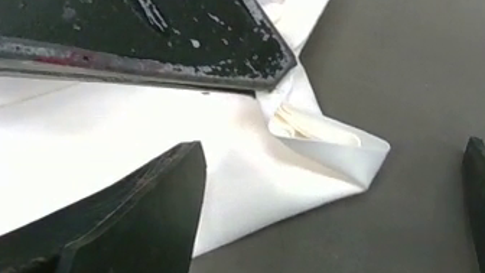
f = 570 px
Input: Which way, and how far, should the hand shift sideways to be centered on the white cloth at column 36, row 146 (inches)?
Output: 4.0 inches to the left
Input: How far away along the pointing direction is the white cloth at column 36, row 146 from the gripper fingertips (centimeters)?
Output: 2.5 centimeters
